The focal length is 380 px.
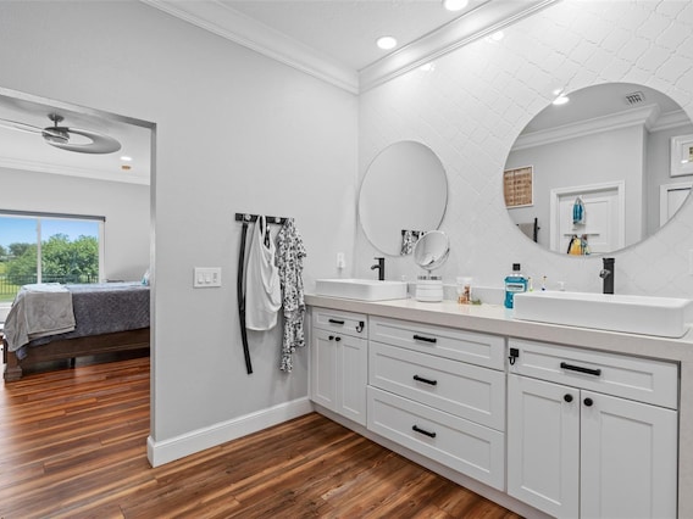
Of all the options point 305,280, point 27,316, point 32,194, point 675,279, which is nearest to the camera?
point 675,279

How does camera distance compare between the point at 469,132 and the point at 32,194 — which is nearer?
the point at 469,132

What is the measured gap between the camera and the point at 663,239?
5.75 feet

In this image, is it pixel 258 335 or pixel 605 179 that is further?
pixel 258 335

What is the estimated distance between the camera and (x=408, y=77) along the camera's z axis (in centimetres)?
292

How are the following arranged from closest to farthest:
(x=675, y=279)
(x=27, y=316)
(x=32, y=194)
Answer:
(x=675, y=279) → (x=27, y=316) → (x=32, y=194)

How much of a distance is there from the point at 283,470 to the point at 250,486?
21 centimetres

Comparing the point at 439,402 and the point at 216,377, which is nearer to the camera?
the point at 439,402

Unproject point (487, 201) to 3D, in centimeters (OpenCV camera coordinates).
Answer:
(91, -38, 242)

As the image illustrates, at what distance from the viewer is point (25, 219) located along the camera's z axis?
21.2 ft

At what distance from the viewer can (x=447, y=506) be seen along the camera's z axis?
1.85 meters

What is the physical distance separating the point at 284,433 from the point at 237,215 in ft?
5.05

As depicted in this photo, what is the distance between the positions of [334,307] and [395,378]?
0.66 meters

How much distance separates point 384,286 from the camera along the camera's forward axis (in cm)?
255

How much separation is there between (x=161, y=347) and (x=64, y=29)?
1742mm

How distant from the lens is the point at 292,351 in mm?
2840

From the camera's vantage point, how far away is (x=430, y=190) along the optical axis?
2755 millimetres

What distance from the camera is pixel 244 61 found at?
104 inches

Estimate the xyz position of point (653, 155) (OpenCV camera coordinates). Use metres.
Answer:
(1.51, -0.51, 1.80)

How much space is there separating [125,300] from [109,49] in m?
3.24

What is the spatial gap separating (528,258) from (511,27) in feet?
4.68

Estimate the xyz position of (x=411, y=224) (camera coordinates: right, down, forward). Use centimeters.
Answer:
(50, -27, 288)

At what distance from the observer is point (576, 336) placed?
1508 mm
